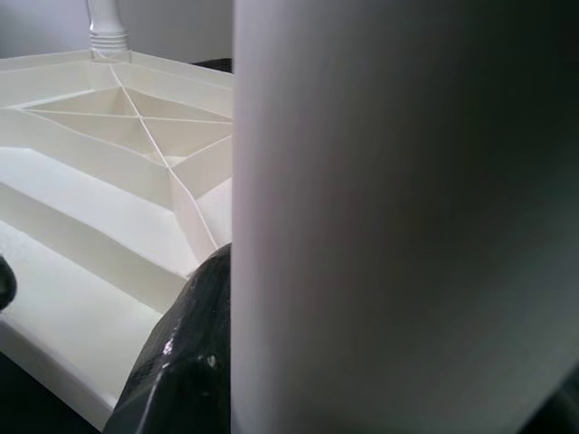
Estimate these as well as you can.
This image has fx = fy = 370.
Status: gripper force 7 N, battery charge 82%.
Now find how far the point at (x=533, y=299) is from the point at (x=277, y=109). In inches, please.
The segment joining the point at (x=277, y=109) and the point at (x=533, y=299) has a length of 2.2 inches.
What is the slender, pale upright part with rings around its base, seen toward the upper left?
Apparently a furniture leg.
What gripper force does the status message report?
7 N
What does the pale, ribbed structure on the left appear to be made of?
It appears to be made of moulded plastic.
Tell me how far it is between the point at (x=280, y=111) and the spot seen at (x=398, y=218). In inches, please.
The segment joining the point at (x=280, y=111) and the spot seen at (x=398, y=218) has a length of 1.1 inches.
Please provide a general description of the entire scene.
A smooth, blurred, greyish-white object fills much of the right side of the view, close to the camera. Behind it on the left is a cream-coloured structure with raised ribs and recessed sections, with an upright post at its far corner. Glossy black parts are visible near the bottom, and a plain grey background appears at the top.
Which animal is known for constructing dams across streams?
The beaver.
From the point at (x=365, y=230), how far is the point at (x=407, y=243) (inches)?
The point at (x=407, y=243) lies at a distance from the point at (x=365, y=230) of about 0.3 inches.
